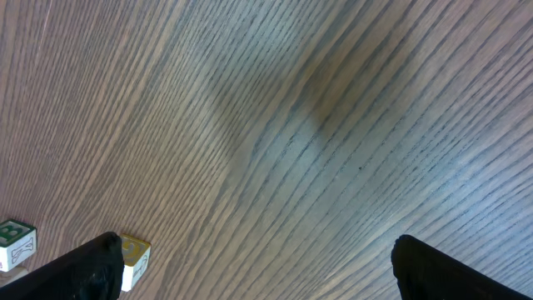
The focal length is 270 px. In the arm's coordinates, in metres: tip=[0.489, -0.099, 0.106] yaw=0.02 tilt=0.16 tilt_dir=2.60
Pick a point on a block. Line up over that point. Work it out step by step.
Block: at (17, 232)
Where the gripper would land: (284, 146)
Error right in the picture ~ -0.253 m
Error up in the picture ~ -0.101 m
Picture right, in the arm's axes = (cos(yaw), sin(yaw)) = (cos(0.02), sin(0.02)) = (1.000, 0.020)
Picture up, in the arm's axes = (-sin(yaw), cos(yaw)) = (-0.020, 1.000)
Move = error right * picture right + error up * picture up = -0.253 * (1.000, 0.020) + (-0.101) * (-0.020, 1.000) = (-0.251, -0.106) m
Target = tip + move = (0.489, -0.099) + (-0.251, -0.106) = (0.238, -0.205) m
Length of the move = sqrt((-0.251)**2 + (-0.106)**2) = 0.272 m
Lined up already (within 0.02 m)? 0.272 >= 0.02, so no
